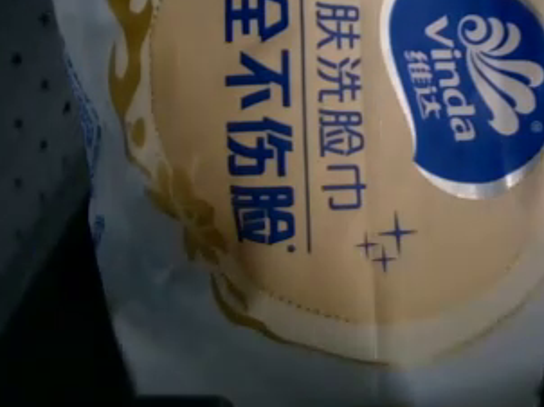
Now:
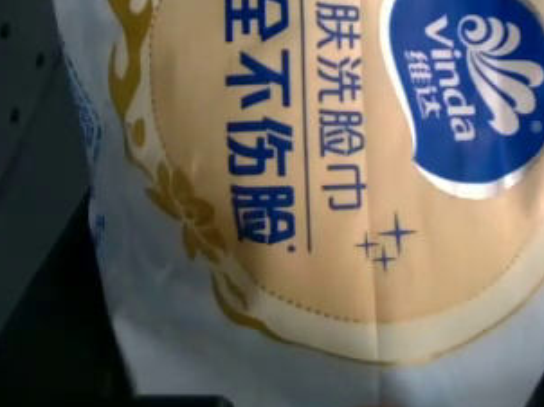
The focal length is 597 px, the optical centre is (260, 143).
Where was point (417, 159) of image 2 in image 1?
moved
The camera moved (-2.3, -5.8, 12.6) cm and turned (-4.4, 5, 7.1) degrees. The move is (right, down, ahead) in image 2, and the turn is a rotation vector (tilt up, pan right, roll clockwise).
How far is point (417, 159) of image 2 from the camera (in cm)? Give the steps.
In image 1: it moved, so can't triangulate
Depth ≈ 7.1 cm
